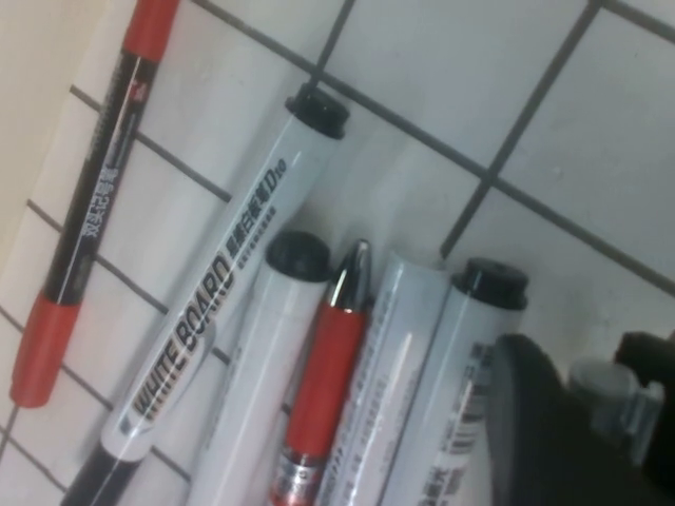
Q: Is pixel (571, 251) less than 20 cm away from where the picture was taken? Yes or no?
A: yes
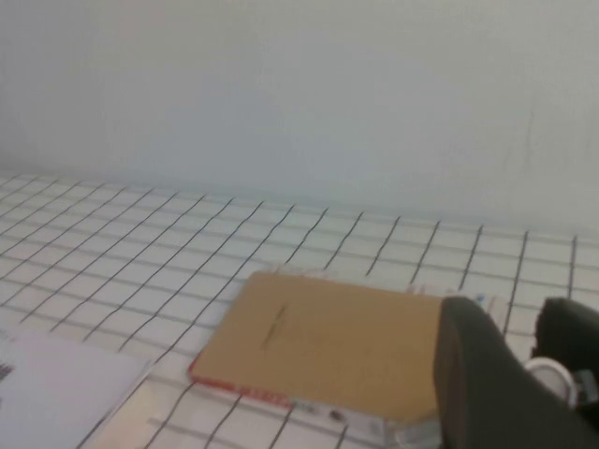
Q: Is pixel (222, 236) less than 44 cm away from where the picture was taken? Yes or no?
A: no
